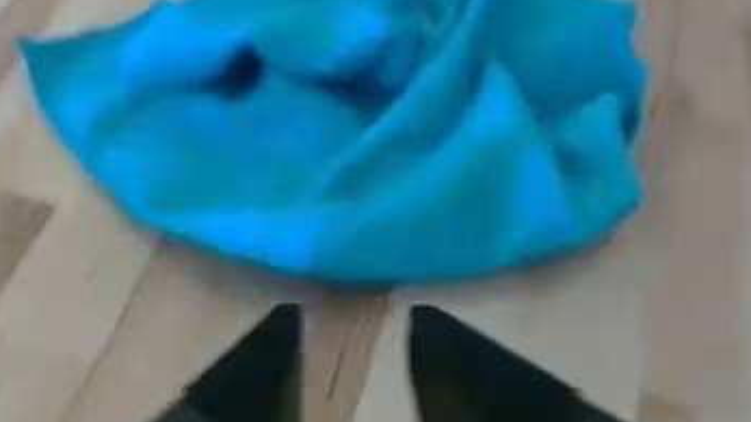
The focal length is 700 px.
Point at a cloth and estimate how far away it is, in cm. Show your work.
Pixel: (358, 122)
Endpoints: (105, 186), (630, 46)
Apparent span = sqrt((630 - 105)**2 + (186 - 46)**2) = 543 px
True span ~ 26.4 cm
Depth = focal length * true span / apparent span = 700 * 26.4 / 543 = 34.0 cm
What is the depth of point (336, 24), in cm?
34.5
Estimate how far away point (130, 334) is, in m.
0.265
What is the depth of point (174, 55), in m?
0.343
